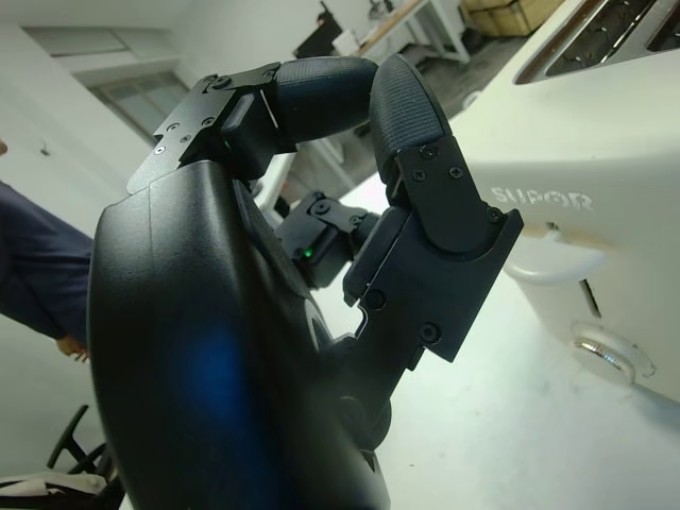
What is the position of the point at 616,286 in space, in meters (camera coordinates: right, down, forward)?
(0.110, 0.016, 0.120)

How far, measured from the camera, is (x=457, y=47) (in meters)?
2.47

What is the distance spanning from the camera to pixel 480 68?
2.25 metres

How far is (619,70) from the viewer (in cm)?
10.5

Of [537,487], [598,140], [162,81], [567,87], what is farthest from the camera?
[162,81]

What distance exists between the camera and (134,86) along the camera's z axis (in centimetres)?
266.2

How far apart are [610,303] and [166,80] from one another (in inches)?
146.06

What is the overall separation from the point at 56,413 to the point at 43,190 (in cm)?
113.7

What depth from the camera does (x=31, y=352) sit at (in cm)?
154.4

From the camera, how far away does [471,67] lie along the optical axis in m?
2.36

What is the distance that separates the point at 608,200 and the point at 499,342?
0.574ft

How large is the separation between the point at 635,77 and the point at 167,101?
136.11 inches

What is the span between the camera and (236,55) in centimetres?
316.0

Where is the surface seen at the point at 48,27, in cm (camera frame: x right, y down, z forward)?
(-198.8, -153.5, 212.9)

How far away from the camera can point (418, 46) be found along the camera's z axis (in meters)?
3.19

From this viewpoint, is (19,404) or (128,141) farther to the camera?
(128,141)

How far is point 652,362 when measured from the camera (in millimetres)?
138

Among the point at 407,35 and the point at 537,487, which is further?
the point at 407,35

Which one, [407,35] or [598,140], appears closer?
[598,140]

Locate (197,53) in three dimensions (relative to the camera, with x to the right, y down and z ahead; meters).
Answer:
(-1.366, -1.951, 3.192)

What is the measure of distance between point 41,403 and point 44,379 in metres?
0.11

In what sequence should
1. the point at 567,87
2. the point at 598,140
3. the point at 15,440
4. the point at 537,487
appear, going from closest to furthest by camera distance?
the point at 598,140 < the point at 567,87 < the point at 537,487 < the point at 15,440

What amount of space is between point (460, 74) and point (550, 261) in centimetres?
278.7
